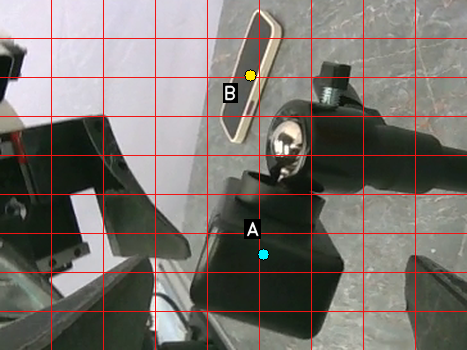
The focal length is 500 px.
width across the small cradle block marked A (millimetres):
36
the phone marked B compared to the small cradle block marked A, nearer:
small cradle block
